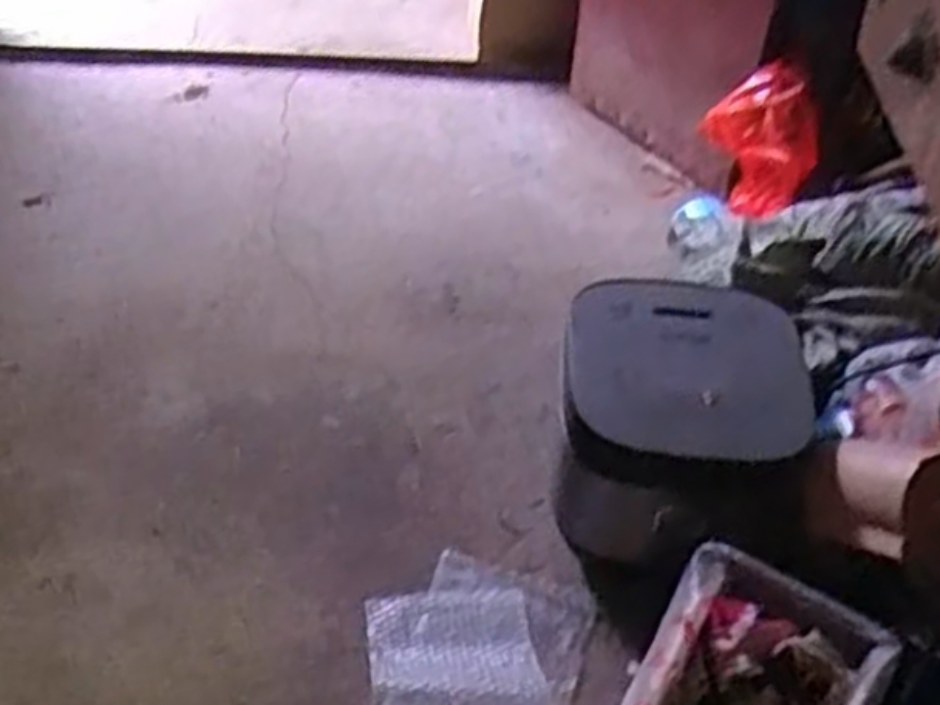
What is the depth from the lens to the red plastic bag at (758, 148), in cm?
169.3
